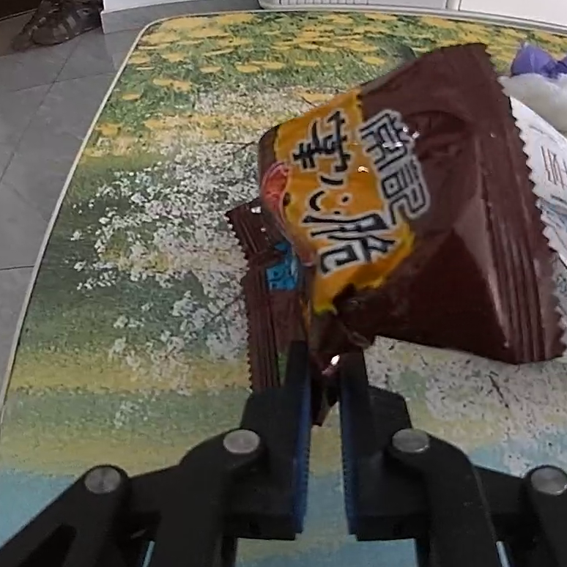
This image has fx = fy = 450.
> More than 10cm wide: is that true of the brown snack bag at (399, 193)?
no
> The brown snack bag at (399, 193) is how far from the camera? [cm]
The depth is 9.5cm.
